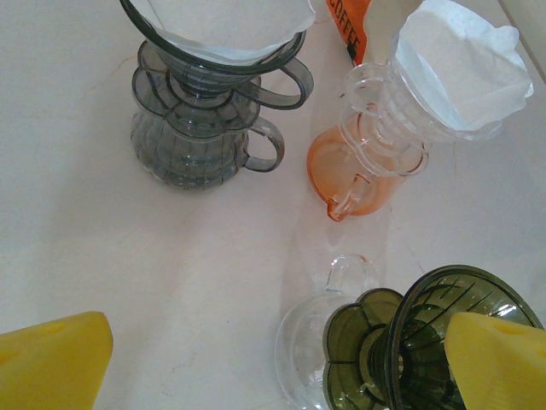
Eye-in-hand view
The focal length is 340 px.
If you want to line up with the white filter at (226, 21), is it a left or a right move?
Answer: Left.
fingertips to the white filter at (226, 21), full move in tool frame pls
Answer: 26 millimeters left; 82 millimeters up; 121 millimeters forward.
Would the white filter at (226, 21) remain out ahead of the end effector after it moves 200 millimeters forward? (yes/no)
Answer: No.
